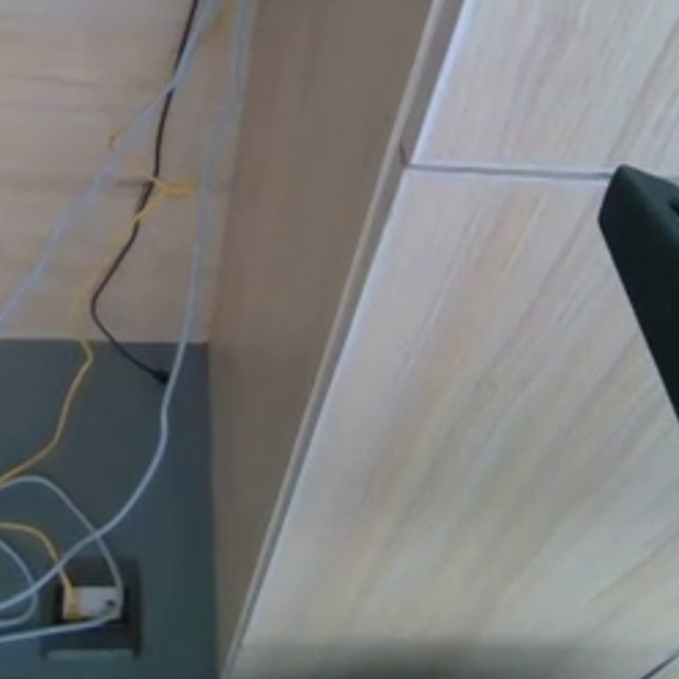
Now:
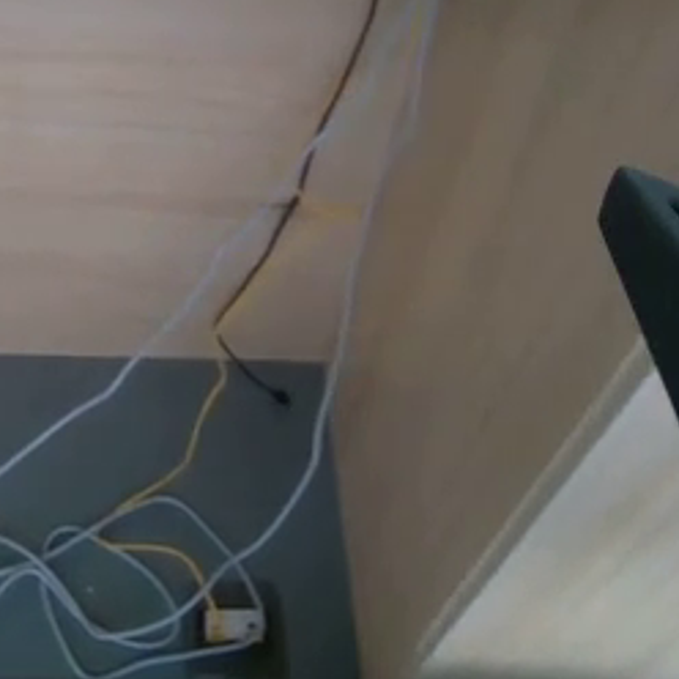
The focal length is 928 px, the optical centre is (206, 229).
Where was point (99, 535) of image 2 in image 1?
out of view
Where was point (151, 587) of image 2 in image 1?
[13, 564]
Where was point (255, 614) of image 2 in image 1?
[115, 592]
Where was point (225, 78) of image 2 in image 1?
[66, 52]
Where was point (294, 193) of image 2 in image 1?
[151, 170]
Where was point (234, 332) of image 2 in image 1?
[110, 314]
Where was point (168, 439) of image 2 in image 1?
[43, 419]
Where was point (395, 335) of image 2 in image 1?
[239, 311]
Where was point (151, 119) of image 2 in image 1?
out of view
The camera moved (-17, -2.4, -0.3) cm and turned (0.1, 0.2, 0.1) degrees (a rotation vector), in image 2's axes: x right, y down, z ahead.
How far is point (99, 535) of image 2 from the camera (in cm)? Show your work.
Same point in image 1: out of view, so can't triangulate
Depth by eye ~ 114.6 cm
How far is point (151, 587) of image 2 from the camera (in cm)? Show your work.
Same point in image 1: (13, 564)
Lens distortion: small
Without the rotation = (13, 564) rotated by (-0.1, -0.2, -0.1) degrees = (10, 566)
Parallax in x = 10 - 151 = -141 px
Pixels from centre = 10 - 206 = -196 px
Depth = (focal length * move right - pixels from centre * move ahead) / parallax = (928 * (-17) - (-196) * (-0.3)) / (-141) = (-15776 - 58.8) / (-141) = -15834.8 / (-141) = 112.3 cm
